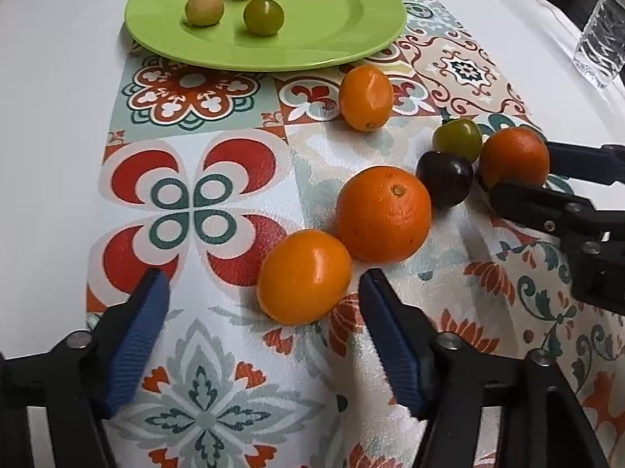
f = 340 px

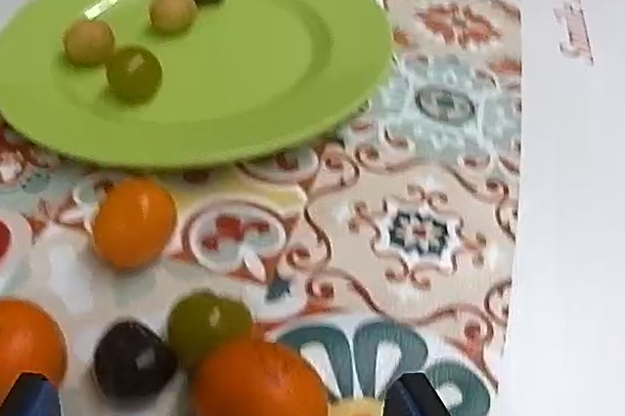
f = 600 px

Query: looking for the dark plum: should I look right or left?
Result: Left
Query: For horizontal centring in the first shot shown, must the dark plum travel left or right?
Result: Left
